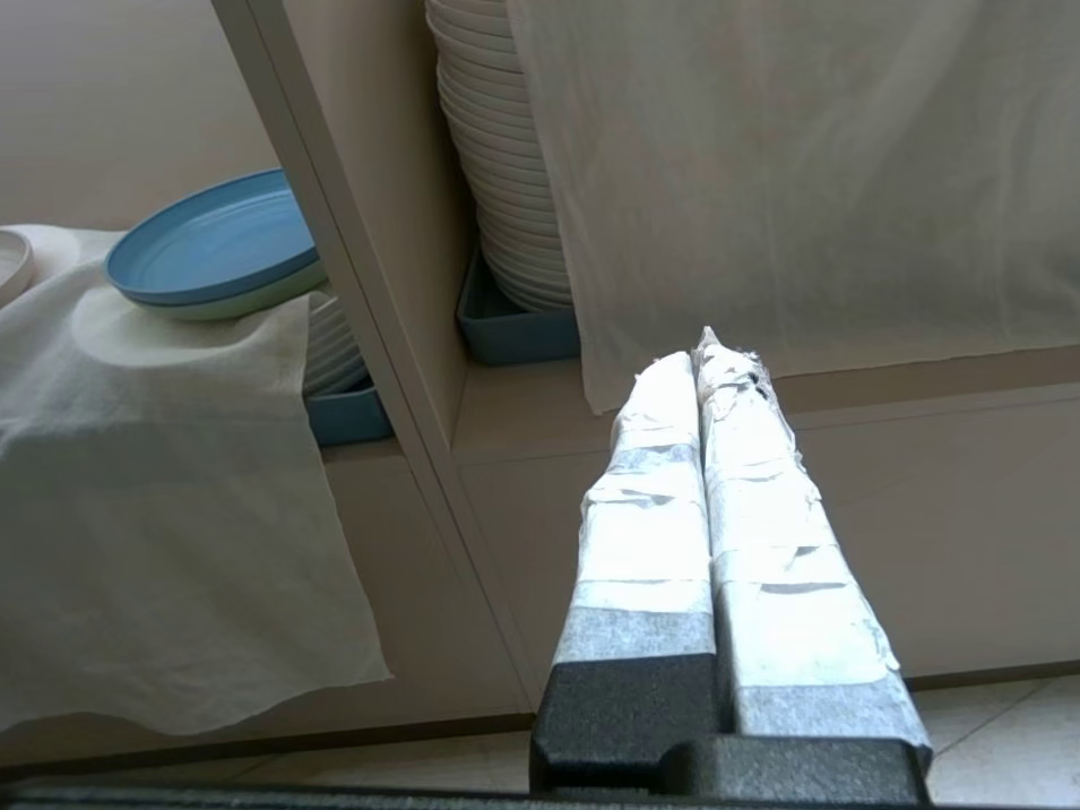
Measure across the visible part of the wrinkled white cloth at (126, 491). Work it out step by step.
Physical span: about 41.0 cm
Opposite edges: (101, 232), (150, 727)
Span in pixels = sqrt((150 - 101)^2 + (727 - 232)^2) = 497 px
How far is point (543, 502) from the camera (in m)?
0.511
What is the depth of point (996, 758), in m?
0.663
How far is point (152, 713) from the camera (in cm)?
56.5
